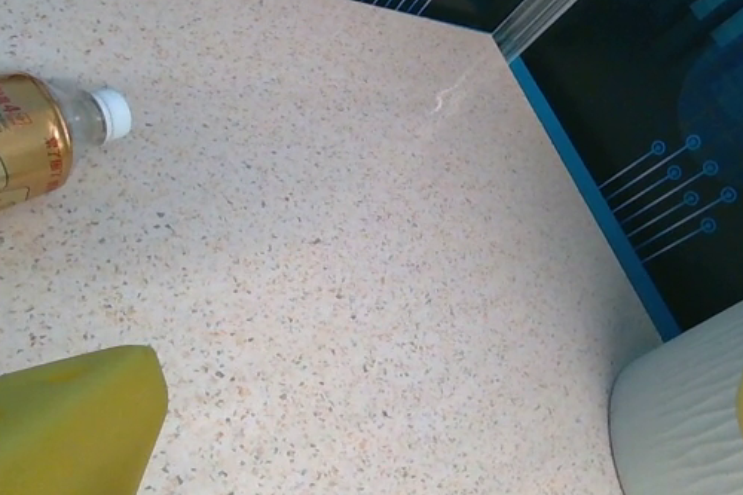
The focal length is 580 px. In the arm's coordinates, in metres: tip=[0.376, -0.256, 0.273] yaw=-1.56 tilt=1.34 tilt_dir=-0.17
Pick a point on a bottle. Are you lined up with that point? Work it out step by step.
Bottle: pixel (30, 127)
Going straight down, the gripper lands: below the image
Error right in the image ≈ -0.106 m
Error up in the image ≈ 0.164 m
Image right, in the arm's axes = (cos(yaw), sin(yaw)) = (cos(-1.56), sin(-1.56)) = (0.011, -1.000)
Image up, in the arm's axes = (-sin(yaw), cos(yaw)) = (1.000, 0.011)
Move = error right · image right + error up · image up = -0.106 · (0.011, -1.000) + 0.164 · (1.000, 0.011) = (0.163, 0.108) m
Goal = tip + move = (0.376, -0.256) + (0.163, 0.108) = (0.539, -0.148) m
Length of the move = √(0.163² + 0.108²) = 0.196 m
Lined up (within 0.02 m)? 0.196 ≥ 0.02, so no
